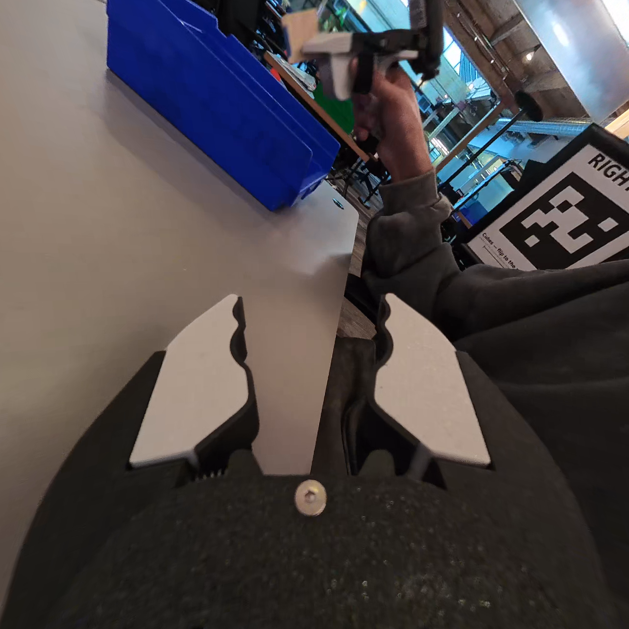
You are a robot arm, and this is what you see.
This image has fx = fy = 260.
Operator: Please estimate how far the spot at (60, 208) lies from the spot at (301, 268). Report lengths in m.
Robot: 0.232
Operator: Which is closer: the spot at (58, 271), the spot at (591, 337)?
Robot: spot at (58, 271)
Operator: Report the depth value at the spot at (301, 268). Report lengths in m.
Robot: 0.351
